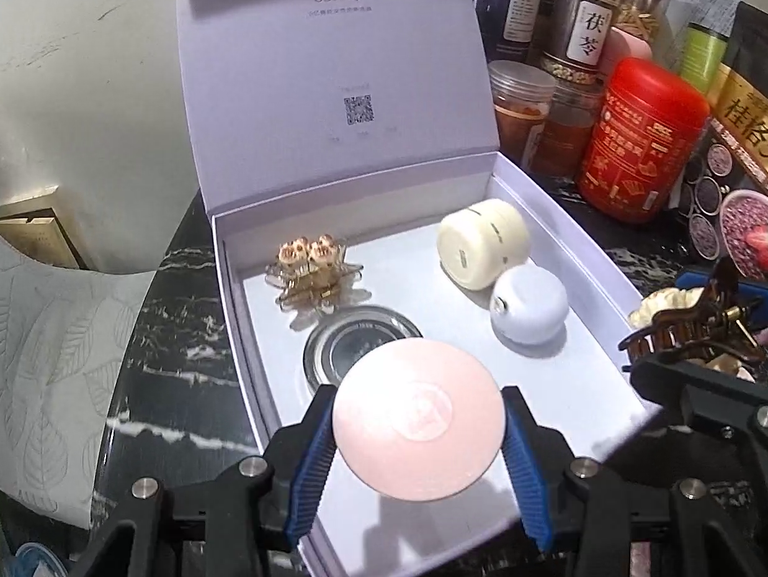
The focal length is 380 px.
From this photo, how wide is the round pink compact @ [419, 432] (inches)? 1.9
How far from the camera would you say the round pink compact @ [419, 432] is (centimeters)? 9.9
